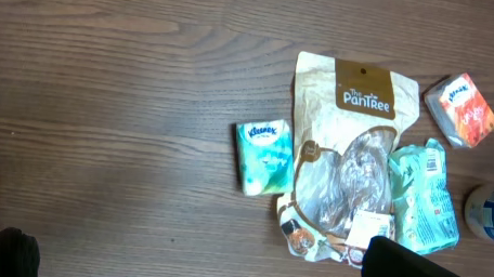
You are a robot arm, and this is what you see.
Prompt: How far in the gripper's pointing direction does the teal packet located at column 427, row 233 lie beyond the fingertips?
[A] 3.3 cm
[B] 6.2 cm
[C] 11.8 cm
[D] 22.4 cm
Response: D

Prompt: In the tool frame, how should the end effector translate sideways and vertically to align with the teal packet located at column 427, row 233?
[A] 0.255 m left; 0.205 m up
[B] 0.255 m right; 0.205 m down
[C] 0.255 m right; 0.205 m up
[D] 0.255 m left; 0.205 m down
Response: B

